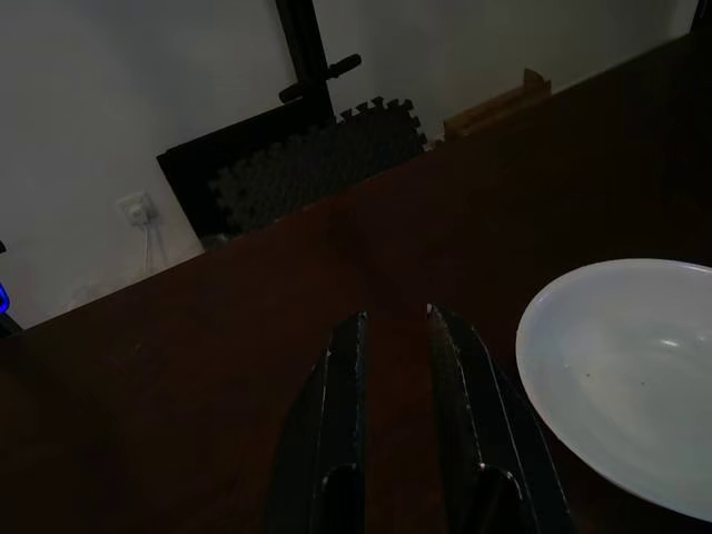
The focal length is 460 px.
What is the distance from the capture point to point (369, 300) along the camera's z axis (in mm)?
349

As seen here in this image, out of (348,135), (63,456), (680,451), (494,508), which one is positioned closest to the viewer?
(494,508)

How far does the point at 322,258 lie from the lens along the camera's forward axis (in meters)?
0.401

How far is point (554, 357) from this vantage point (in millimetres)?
267

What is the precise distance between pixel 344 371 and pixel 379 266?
295 mm

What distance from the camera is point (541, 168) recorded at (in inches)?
17.31

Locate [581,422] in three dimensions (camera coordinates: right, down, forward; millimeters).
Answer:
(118, 83, 239)

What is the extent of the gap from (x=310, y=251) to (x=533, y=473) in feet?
1.162

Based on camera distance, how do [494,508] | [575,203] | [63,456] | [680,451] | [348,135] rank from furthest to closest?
1. [348,135]
2. [575,203]
3. [63,456]
4. [680,451]
5. [494,508]

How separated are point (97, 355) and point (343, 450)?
362mm

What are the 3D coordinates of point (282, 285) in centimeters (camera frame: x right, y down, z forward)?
(-6.5, 1.7, 38.3)

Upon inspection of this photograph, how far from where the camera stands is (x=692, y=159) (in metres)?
0.404

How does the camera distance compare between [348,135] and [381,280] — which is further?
[348,135]

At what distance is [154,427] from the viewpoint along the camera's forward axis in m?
0.298

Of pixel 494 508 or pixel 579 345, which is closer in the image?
pixel 494 508

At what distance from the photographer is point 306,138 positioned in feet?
3.494

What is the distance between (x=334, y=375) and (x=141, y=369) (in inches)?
12.15

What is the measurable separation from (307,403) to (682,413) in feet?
0.798

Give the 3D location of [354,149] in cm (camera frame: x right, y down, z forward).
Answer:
(-1.0, -28.1, 110.2)

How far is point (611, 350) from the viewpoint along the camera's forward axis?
0.270m

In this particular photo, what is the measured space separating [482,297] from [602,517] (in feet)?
0.501

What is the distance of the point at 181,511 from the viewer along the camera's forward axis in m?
0.249
